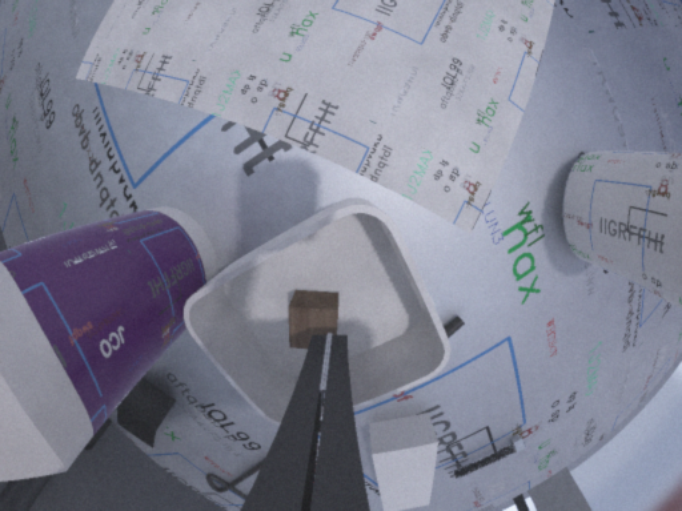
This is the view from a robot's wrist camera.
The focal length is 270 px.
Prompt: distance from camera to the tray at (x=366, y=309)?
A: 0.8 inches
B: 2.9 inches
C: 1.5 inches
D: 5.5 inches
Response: D

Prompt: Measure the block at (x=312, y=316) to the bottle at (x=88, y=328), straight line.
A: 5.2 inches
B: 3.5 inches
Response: B

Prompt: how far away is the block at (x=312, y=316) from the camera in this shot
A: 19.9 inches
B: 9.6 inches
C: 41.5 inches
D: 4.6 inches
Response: D

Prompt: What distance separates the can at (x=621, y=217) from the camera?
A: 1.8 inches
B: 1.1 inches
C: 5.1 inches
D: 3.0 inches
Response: D

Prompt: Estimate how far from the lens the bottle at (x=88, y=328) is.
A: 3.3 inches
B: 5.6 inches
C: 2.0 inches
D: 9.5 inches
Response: C

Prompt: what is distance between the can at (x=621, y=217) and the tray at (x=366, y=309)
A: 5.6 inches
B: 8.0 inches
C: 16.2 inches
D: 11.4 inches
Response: A

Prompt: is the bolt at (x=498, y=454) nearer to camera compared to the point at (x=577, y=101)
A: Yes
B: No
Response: B

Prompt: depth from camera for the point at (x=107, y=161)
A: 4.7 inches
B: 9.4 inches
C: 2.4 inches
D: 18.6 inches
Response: A

